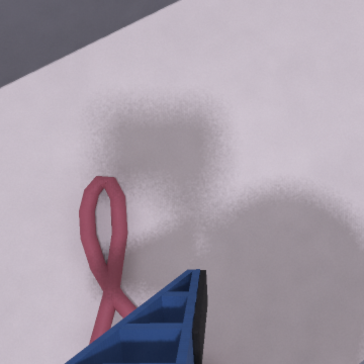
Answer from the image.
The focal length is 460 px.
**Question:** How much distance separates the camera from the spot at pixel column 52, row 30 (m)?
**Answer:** 0.752 meters

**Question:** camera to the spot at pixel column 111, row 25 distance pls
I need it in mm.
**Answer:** 816 millimeters

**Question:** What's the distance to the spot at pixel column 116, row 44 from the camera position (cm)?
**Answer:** 23.7 centimeters

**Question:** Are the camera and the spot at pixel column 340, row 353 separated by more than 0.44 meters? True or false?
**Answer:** false

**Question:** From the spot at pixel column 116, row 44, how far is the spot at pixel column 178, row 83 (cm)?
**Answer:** 3.8 centimeters

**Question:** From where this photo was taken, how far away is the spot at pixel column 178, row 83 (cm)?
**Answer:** 23.0 centimeters

